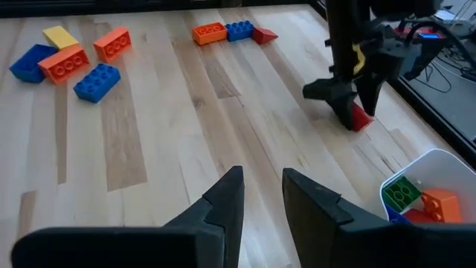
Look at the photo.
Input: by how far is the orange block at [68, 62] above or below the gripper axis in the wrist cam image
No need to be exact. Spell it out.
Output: Up: three centimetres
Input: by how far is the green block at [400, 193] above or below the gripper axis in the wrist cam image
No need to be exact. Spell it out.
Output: Down: thirteen centimetres
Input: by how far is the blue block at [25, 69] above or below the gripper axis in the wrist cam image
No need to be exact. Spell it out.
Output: Up: two centimetres
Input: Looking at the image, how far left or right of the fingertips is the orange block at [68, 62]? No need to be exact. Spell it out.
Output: Left: twenty-eight centimetres
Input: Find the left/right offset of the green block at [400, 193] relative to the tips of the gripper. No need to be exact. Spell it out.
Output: Right: twenty centimetres
